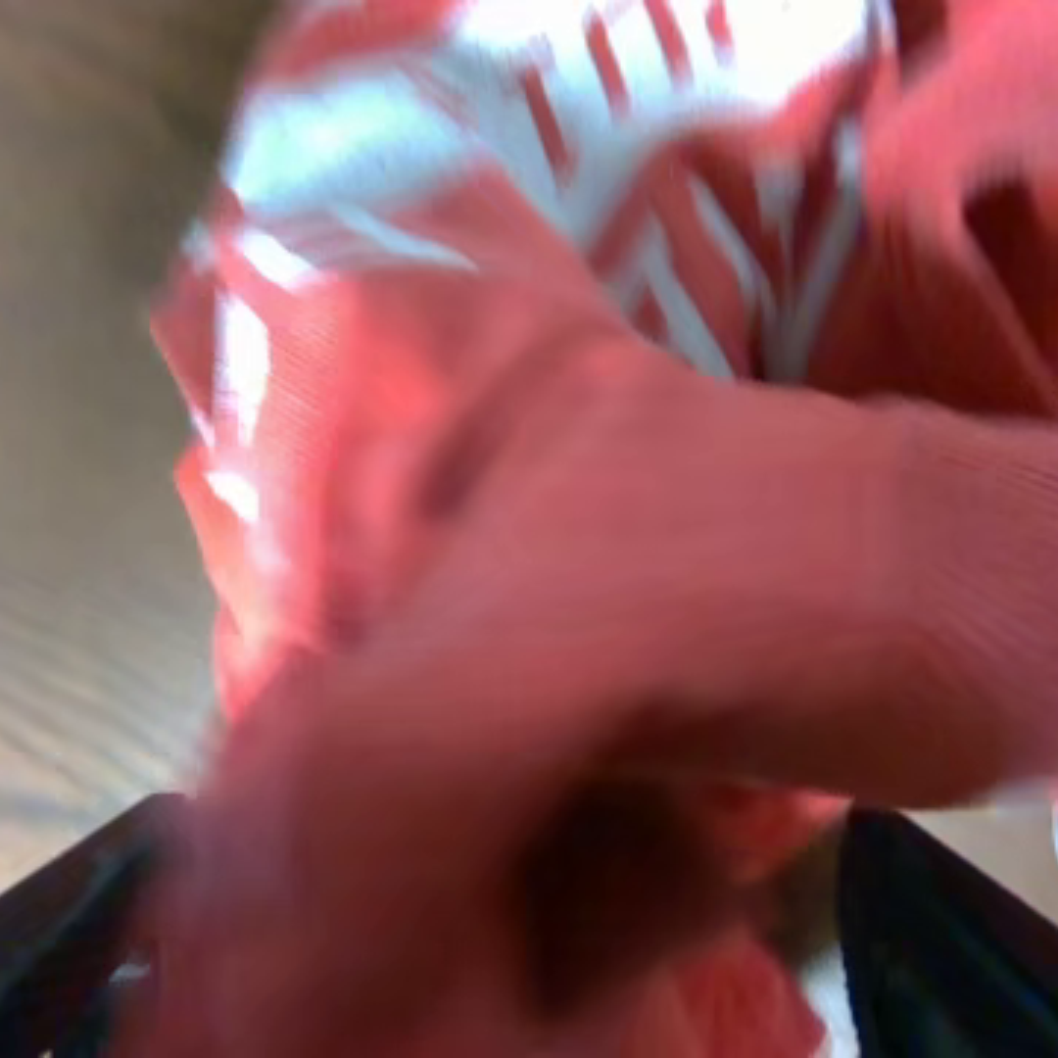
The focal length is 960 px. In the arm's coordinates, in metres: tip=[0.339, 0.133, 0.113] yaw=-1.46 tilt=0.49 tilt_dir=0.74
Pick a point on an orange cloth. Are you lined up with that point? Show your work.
Orange cloth: pixel (639, 592)
Spot straight below the gripper: (515, 874)
Gap right in the image ≈ 0.013 m
Gap up in the image ≈ 0.030 m
Image right, in the arm's axes = (cos(yaw), sin(yaw)) = (cos(-1.46), sin(-1.46)) = (0.111, -0.994)
Image up, in the arm's axes = (-sin(yaw), cos(yaw)) = (0.994, 0.111)
Move = gap right * image right + gap up * image up = 0.013 * (0.111, -0.994) + 0.030 * (0.994, 0.111) = (0.031, -0.010) m
Goal = tip + move = (0.339, 0.133) + (0.031, -0.010) = (0.370, 0.123) m
Distance to move = sqrt(0.031^2 + (-0.010)^2) = 0.033 m
Lined up (within 0.02 m)? 0.033 >= 0.02, so no
